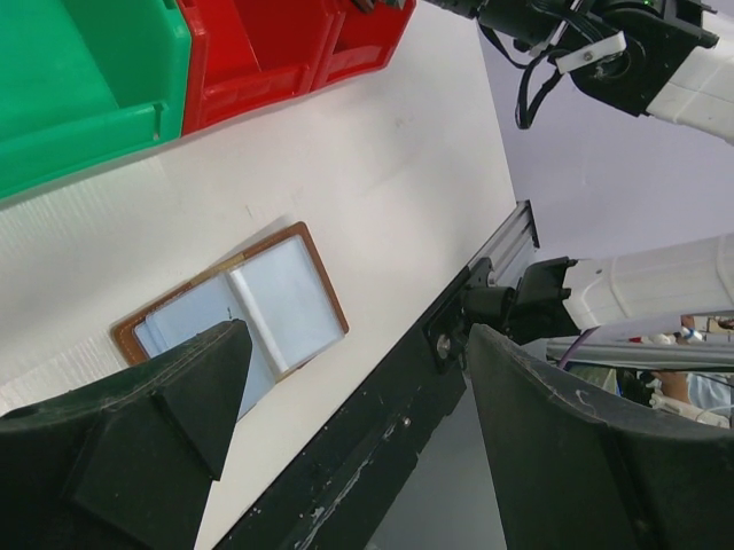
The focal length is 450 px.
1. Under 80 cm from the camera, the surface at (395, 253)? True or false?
True
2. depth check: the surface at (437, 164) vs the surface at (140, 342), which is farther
The surface at (437, 164)
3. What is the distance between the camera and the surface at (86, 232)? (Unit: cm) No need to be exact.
25 cm
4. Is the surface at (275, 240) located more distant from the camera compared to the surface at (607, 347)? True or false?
False
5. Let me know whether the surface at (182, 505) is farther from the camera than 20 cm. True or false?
False
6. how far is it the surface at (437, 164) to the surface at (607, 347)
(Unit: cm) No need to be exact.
50 cm
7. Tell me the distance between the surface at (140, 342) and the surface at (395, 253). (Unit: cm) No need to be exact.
28 cm
